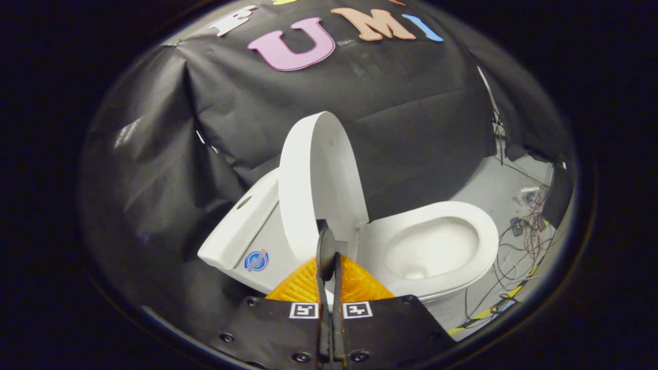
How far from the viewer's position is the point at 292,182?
0.136 m

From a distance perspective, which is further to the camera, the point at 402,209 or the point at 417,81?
the point at 402,209

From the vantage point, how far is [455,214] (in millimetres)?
353

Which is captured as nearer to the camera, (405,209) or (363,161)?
(363,161)

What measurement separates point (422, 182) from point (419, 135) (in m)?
0.253

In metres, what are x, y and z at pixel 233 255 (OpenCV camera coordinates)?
(-0.141, 0.102, 0.191)

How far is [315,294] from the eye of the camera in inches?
3.21

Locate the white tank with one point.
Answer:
(241,226)

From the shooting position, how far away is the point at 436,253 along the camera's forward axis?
38.0 centimetres

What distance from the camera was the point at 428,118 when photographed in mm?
547

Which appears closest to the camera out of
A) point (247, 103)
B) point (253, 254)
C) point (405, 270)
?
point (253, 254)

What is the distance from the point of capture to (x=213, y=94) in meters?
0.421

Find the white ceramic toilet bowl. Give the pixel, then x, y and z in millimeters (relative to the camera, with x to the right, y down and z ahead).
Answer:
(432, 246), at (280, 180, 397)

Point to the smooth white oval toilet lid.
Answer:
(321, 185)

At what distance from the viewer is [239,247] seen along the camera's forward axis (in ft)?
0.683

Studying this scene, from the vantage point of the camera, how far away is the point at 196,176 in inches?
14.79

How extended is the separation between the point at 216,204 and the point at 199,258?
0.199 metres

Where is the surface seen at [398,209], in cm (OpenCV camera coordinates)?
(31.1, 9.8, 76.8)

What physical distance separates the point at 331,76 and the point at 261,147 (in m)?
0.396

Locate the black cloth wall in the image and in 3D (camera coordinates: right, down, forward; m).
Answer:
[411,113], at (0.302, -0.349, 0.537)

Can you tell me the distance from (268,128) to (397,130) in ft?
1.589
